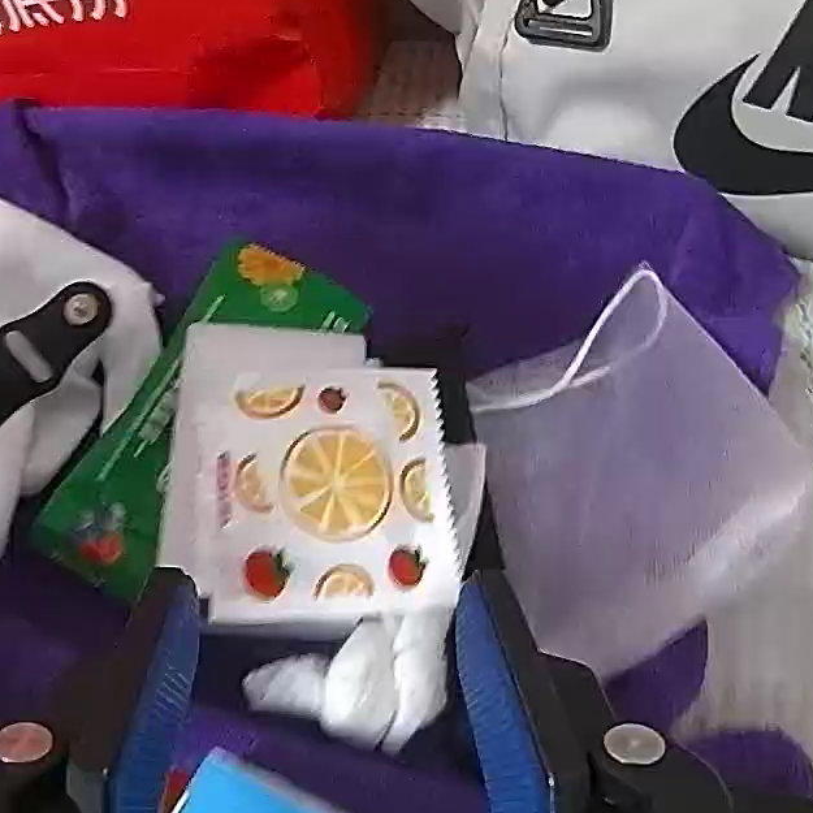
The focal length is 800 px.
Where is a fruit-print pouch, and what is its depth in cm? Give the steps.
Position in the image: (321, 504)
Edges: (318, 374), (331, 626)
Apparent size = sqrt((331 - 318)^2 + (626 - 374)^2) = 252 px
Actual size: about 6.5 cm
Depth = focal length * actual size / apparent size = 800 * 6.5 / 252 = 20.6 cm
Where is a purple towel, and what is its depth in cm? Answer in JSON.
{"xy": [502, 246], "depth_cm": 26.1}
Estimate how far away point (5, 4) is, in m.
0.280
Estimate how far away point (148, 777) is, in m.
0.081
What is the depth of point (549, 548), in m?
0.204
